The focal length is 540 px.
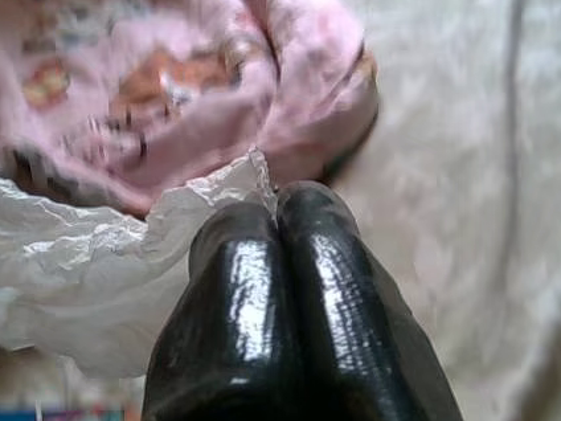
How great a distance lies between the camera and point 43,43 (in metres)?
0.736

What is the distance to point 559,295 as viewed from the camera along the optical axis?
0.978 feet

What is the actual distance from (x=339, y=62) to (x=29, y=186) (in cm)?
27.1

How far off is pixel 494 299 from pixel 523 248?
0.047m

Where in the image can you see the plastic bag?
(16, 254)

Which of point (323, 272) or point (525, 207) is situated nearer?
point (323, 272)

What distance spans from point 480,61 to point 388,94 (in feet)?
0.322

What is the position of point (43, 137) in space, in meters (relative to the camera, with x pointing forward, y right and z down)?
(0.518, -0.235, -0.072)

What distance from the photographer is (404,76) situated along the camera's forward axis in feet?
1.686

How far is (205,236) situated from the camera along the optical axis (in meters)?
0.080

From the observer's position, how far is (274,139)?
15.43 inches

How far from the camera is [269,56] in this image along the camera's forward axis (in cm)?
52.6

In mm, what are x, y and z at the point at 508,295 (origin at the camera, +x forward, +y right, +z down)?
(304, 130, 49)

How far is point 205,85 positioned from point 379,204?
0.246m

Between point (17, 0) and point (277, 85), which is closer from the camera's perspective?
point (277, 85)

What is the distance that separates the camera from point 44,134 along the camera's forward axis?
0.524m

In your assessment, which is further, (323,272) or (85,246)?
(85,246)

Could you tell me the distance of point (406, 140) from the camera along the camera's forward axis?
1.426 ft
